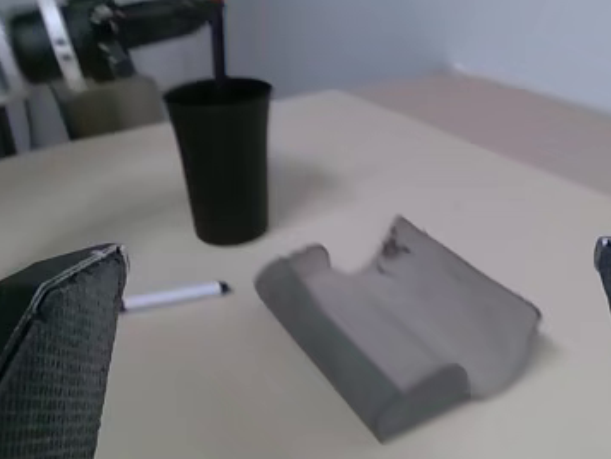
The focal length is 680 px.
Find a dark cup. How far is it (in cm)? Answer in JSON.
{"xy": [221, 204], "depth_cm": 50.8}
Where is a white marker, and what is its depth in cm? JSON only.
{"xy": [209, 290], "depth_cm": 46.9}
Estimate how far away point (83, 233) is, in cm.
55.5
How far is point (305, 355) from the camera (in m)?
0.405
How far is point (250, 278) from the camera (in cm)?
48.8
